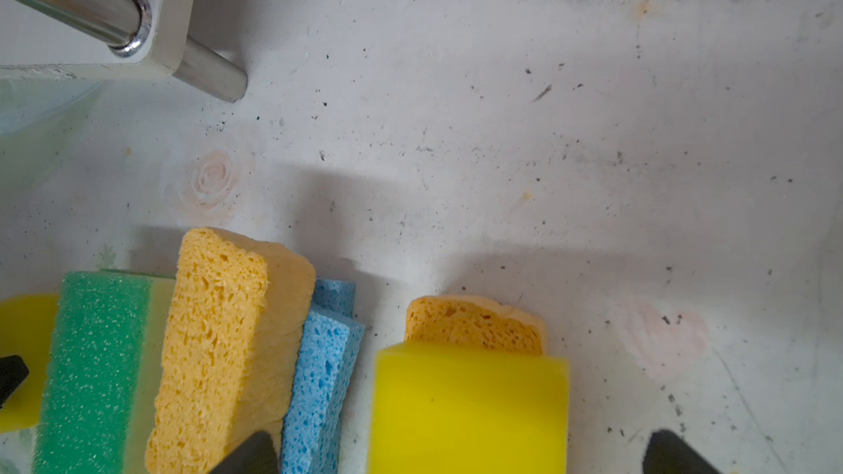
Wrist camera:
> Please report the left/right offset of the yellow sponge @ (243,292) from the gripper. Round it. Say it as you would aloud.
nine centimetres left
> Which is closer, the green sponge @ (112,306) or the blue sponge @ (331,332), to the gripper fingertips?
the blue sponge
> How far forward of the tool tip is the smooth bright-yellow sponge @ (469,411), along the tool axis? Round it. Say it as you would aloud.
three centimetres
